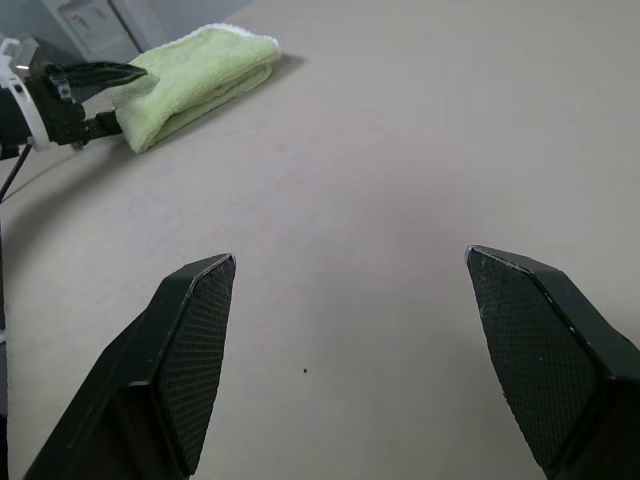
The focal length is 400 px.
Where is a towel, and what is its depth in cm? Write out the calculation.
Pixel: (195, 80)
Edge pixels: (117, 117), (261, 35)
Span in the image = sqrt((261 - 117)^2 + (117 - 35)^2) = 166 px
Real span ≈ 16.1 cm
Depth = focal length * real span / span in the image = 400 * 16.1 / 166 = 38.8 cm
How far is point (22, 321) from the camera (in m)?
0.258
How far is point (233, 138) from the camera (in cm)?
32.6
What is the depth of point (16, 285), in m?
0.291
